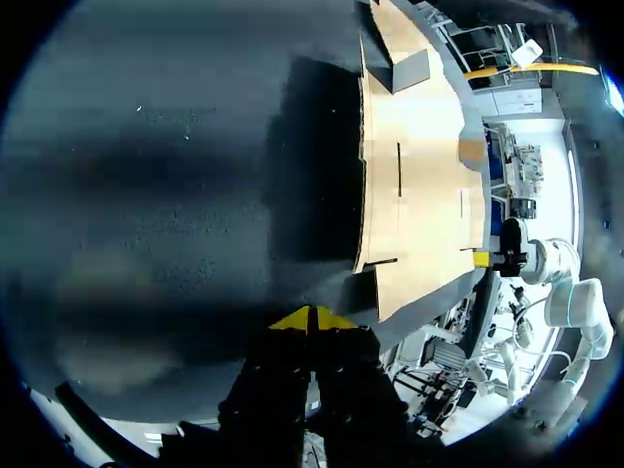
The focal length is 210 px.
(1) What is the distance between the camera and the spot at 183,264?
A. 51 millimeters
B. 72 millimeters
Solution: B
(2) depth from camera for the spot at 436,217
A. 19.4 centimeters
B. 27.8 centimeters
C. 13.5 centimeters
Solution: A
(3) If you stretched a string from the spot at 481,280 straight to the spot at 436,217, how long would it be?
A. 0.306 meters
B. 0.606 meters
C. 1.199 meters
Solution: C
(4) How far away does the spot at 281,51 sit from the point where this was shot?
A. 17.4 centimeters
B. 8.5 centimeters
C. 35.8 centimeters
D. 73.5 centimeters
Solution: B
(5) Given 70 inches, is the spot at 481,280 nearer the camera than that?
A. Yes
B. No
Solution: A
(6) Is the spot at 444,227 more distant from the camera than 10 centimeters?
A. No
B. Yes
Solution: B
